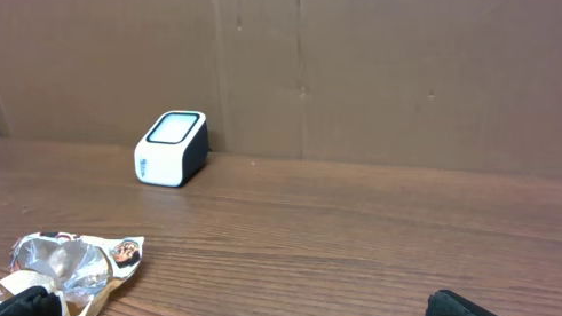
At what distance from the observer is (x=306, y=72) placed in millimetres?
608

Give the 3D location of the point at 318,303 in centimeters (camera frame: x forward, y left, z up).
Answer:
(34.5, -3.5, -13.6)

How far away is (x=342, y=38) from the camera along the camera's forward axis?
57.3cm

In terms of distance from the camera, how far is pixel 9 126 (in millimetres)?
884

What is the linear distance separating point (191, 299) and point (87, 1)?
0.612 meters

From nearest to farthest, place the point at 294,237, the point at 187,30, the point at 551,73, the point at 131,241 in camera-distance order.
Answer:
the point at 131,241
the point at 294,237
the point at 551,73
the point at 187,30

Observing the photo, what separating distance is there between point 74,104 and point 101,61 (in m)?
0.138

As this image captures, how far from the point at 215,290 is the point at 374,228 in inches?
8.18

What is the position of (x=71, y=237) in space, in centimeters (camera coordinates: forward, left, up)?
(33.5, 20.0, -7.6)

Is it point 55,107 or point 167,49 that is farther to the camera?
point 55,107

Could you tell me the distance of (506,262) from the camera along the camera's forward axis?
394mm

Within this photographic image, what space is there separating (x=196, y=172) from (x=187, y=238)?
197mm

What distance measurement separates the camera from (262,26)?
0.601 m

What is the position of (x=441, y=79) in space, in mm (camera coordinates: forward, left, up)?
(557, -229, 112)

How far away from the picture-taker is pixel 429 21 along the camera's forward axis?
534 millimetres

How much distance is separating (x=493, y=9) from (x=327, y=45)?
21.8 cm

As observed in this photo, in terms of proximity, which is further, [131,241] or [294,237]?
[294,237]

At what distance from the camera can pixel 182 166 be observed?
1.842 ft

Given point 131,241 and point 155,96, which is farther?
point 155,96

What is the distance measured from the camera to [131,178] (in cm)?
61.1

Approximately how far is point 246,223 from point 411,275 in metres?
0.201

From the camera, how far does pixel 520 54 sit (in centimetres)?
52.0

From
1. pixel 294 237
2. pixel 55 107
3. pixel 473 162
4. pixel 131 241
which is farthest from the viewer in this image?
pixel 55 107
